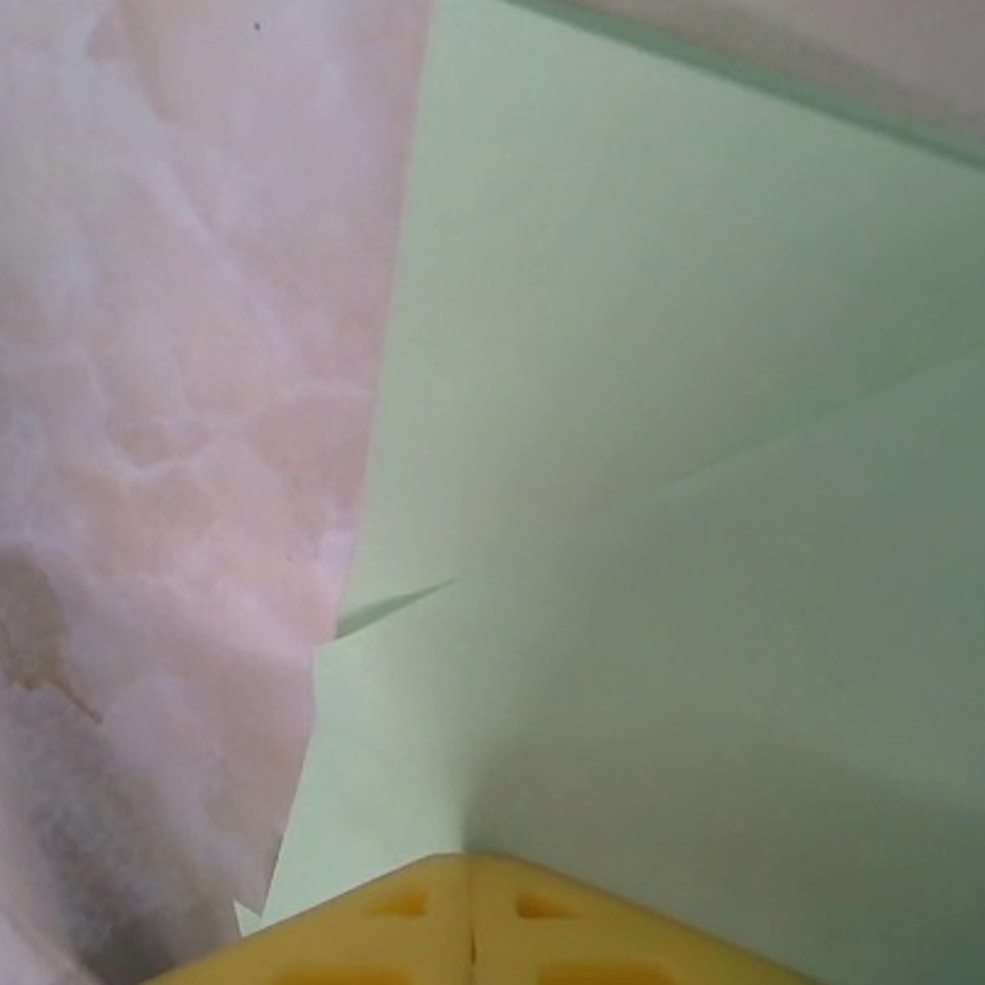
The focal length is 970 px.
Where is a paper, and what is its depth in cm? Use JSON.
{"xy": [666, 260], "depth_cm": 6.2}
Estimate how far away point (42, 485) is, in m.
0.14
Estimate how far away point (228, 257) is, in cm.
9.3
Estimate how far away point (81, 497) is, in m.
0.13
